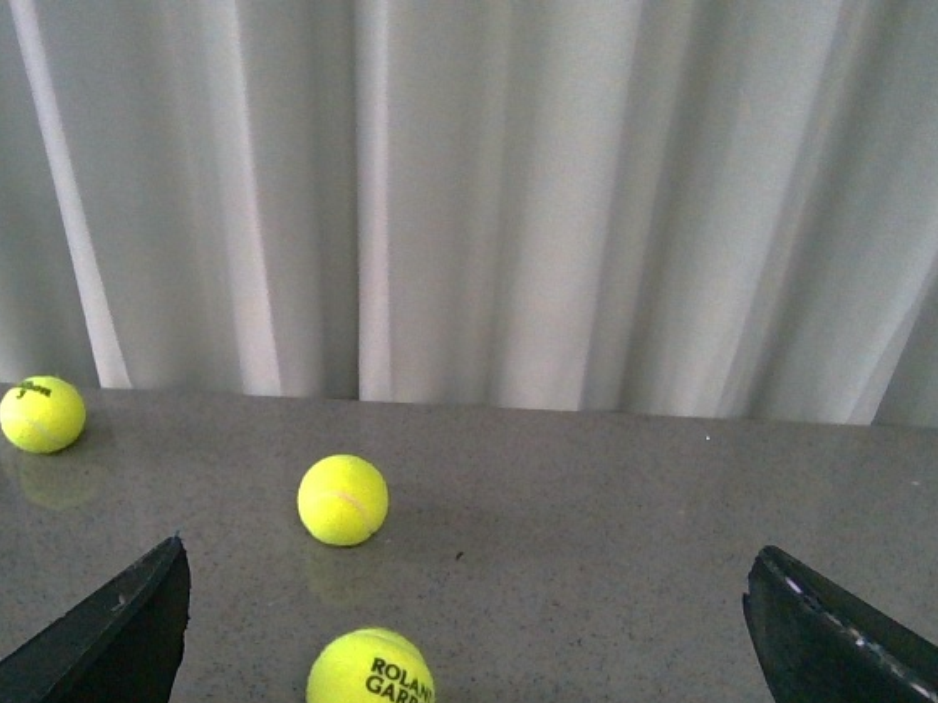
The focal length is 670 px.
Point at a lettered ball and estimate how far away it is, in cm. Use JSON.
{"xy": [369, 680], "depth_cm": 33.3}
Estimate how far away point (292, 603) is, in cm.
46.2
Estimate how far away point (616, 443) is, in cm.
66.2
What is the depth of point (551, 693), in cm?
40.4
